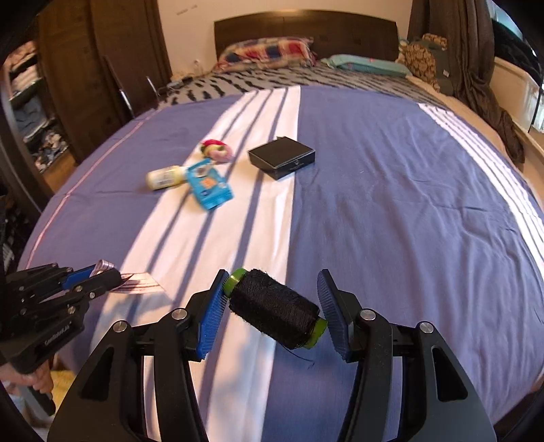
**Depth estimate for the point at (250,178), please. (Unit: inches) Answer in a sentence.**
The distance between the lens and the point at (250,178) is 11.3 in.

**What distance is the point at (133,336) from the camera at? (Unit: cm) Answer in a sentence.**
Measured from the camera, the point at (133,336) is 6.2 cm away.

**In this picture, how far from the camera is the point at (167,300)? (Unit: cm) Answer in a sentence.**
From the lens, the point at (167,300) is about 17.9 cm away.

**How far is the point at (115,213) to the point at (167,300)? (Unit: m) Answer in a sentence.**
The direct distance between the point at (115,213) and the point at (167,300) works out to 0.213 m.

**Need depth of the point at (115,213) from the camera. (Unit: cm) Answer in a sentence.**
Seen from the camera, the point at (115,213) lies at a depth of 28.3 cm.

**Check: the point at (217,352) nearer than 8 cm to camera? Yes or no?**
No.

